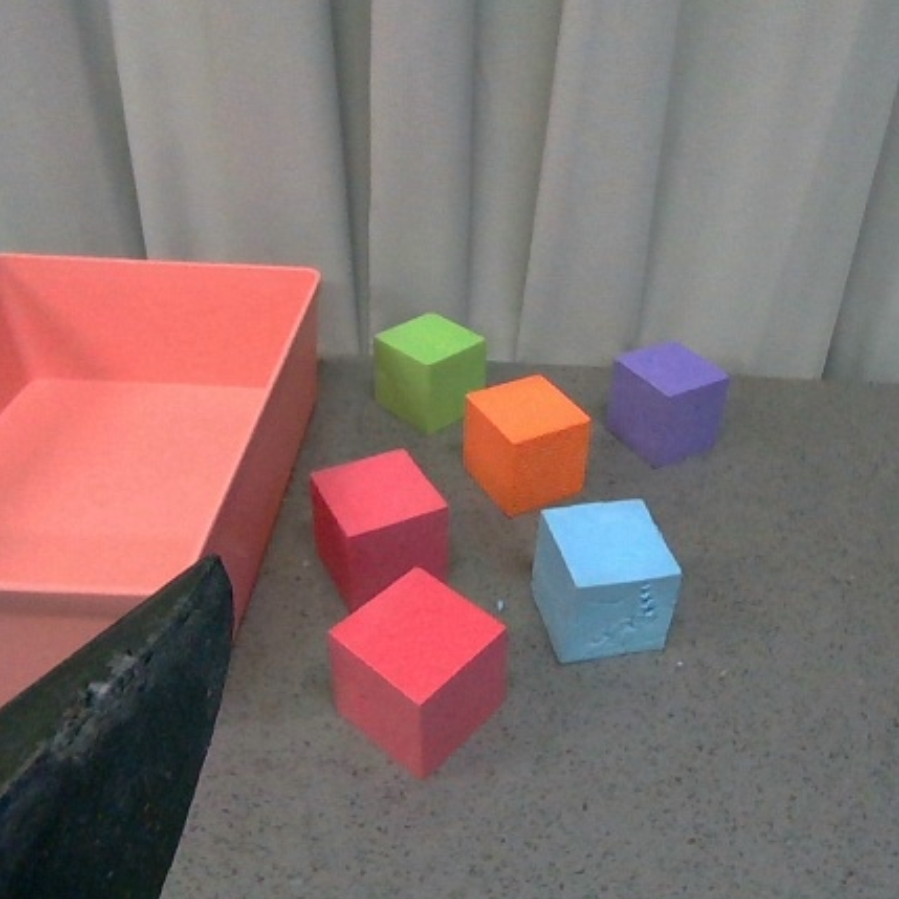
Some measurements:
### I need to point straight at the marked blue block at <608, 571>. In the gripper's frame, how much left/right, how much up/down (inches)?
right 2 inches / down 8 inches

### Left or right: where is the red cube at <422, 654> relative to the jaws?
left

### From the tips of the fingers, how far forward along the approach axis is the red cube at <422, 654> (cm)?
20 centimetres

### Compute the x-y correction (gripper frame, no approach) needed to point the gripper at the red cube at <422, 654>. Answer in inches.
left 2 inches / down 8 inches

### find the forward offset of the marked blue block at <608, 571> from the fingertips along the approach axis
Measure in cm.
26 centimetres

